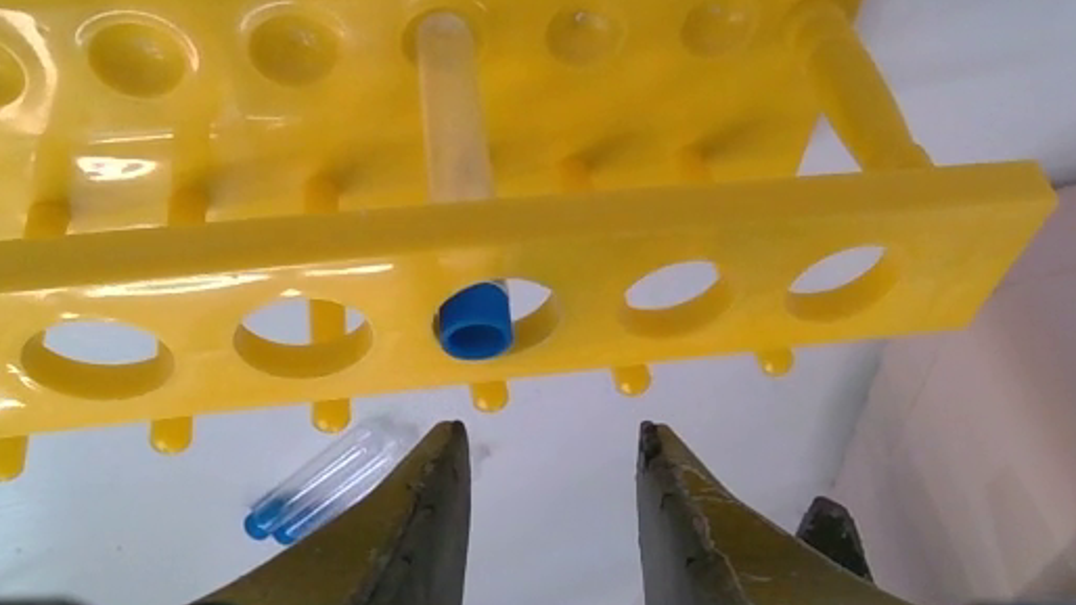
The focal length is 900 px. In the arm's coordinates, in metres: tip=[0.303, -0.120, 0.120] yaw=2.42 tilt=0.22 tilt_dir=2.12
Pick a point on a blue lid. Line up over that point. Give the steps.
Blue lid: pixel (474, 325)
Going straight down, the gripper lands at: (525, 333)
Error right in the picture ≈ -0.010 m
Error up in the picture ≈ 0.003 m
Picture right, in the arm's axes = (cos(yaw), sin(yaw)) = (cos(2.42), sin(2.42)) = (-0.751, 0.661)
Picture up, in the arm's axes = (-sin(yaw), cos(yaw)) = (-0.661, -0.751)
Move = error right × picture right + error up × picture up = -0.010 × (-0.751, 0.661) + 0.003 × (-0.661, -0.751) = (0.006, -0.009) m
Goal = tip + move = (0.303, -0.120) + (0.006, -0.009) = (0.309, -0.129) m
Length of the move = √(0.006² + (-0.009)²) = 0.011 m
Already lined up (within 0.02 m)? 0.011 < 0.02, so yes
